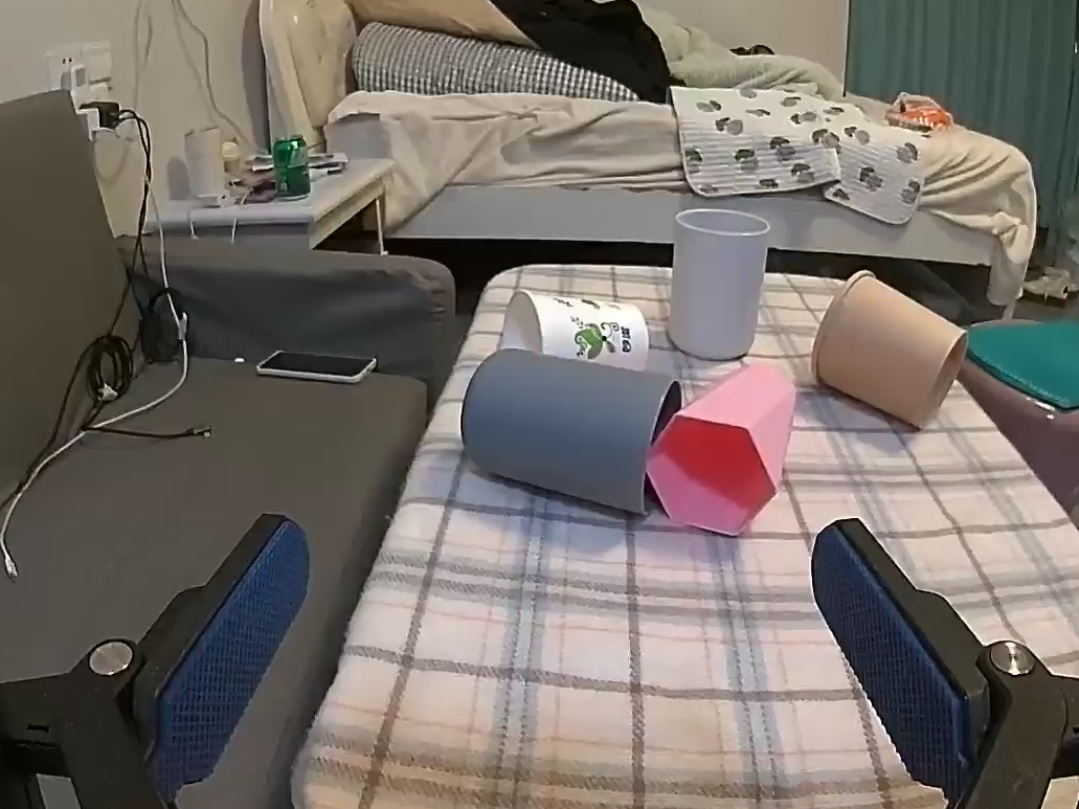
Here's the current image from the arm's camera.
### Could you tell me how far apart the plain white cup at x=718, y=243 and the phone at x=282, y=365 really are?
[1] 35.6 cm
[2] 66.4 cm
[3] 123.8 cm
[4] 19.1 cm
[2] 66.4 cm

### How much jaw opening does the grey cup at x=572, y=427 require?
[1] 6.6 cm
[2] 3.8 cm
[1] 6.6 cm

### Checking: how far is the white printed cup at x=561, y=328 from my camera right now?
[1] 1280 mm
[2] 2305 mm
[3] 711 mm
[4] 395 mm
[4] 395 mm

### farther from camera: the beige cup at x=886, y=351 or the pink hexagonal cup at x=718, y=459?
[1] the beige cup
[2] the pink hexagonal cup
[1] the beige cup

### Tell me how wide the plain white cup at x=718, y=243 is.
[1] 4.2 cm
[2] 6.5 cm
[2] 6.5 cm

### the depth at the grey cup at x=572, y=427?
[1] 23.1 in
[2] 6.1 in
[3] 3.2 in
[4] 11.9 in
[4] 11.9 in

